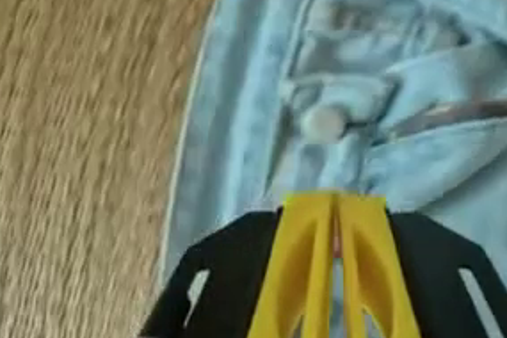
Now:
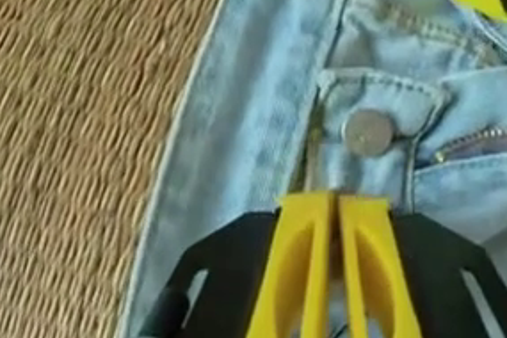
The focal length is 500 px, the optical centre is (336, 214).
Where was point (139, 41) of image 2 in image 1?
[160, 83]
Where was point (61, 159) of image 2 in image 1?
[121, 182]
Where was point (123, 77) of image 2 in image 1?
[154, 114]
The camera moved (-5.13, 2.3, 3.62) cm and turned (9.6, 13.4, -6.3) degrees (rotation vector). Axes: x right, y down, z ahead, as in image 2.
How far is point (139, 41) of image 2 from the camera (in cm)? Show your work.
Match in image 1: (160, 83)
Lens distortion: too large to triangulate
Depth by eye ≈ 15.0 cm
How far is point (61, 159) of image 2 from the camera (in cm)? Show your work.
Match in image 1: (121, 182)
Lens distortion: too large to triangulate
Depth by eye ≈ 14.1 cm
